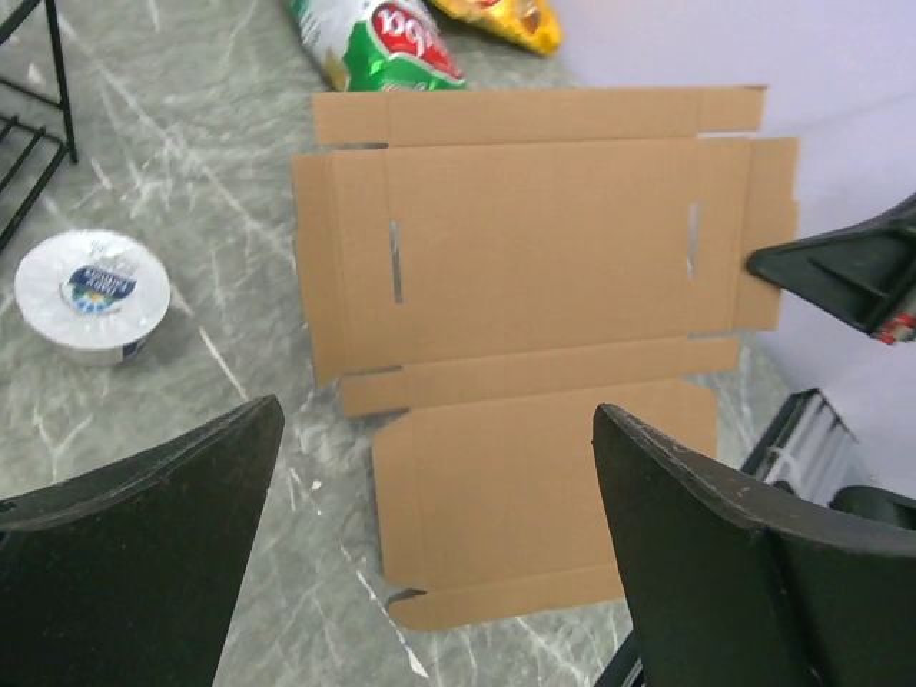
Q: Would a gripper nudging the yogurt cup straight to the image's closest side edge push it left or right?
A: left
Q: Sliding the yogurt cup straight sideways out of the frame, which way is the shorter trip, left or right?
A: left
